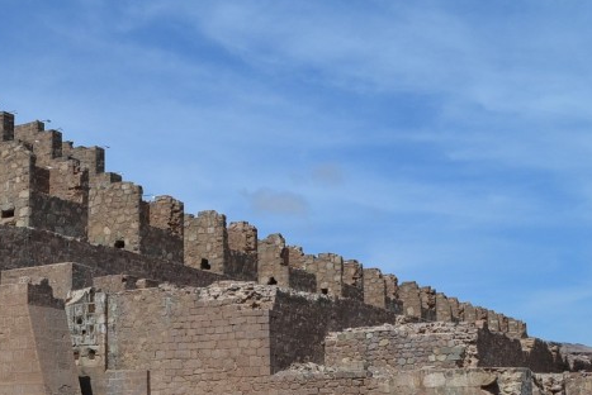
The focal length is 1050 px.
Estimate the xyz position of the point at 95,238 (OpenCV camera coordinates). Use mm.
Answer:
(-4937, 1012, 25621)

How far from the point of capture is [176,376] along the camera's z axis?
18.7 metres

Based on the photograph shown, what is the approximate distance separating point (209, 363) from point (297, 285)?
13975mm

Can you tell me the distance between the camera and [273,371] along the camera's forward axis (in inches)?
714

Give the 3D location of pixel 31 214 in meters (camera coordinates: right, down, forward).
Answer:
(-5.63, 0.36, 22.00)

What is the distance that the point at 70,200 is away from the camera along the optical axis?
23.7 meters

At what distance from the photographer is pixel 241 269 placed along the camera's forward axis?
29739mm

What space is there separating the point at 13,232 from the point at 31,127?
19.0m

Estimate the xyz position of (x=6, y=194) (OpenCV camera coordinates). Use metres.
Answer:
(-6.31, -0.08, 22.56)

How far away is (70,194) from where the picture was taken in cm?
2422

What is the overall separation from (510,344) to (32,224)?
451 inches

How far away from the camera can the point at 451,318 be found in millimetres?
44076

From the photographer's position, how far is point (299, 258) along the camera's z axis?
114 ft

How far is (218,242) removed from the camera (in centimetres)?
2908

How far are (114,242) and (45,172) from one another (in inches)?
123

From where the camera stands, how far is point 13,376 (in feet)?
56.0

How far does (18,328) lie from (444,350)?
7.48 m

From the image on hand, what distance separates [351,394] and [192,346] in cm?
324
